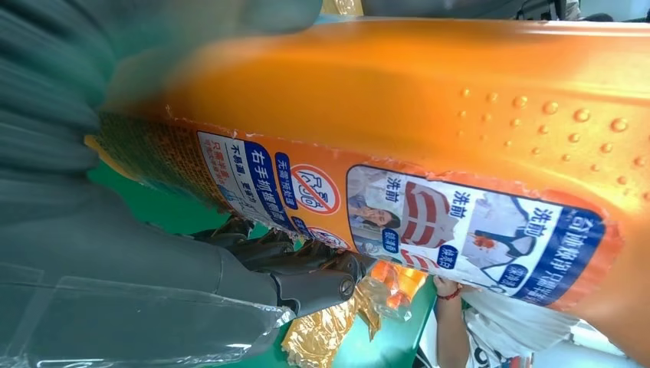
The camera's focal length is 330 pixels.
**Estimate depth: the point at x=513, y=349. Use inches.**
31.7

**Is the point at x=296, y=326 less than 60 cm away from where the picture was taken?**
yep

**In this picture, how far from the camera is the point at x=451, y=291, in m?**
0.802

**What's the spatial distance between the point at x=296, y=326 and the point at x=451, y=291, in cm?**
55.0

